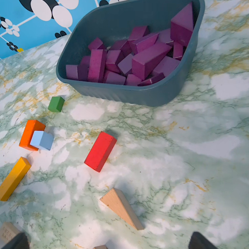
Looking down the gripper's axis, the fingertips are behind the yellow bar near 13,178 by 22.5 centimeters.
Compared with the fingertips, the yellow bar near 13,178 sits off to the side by 19.1 centimeters left.
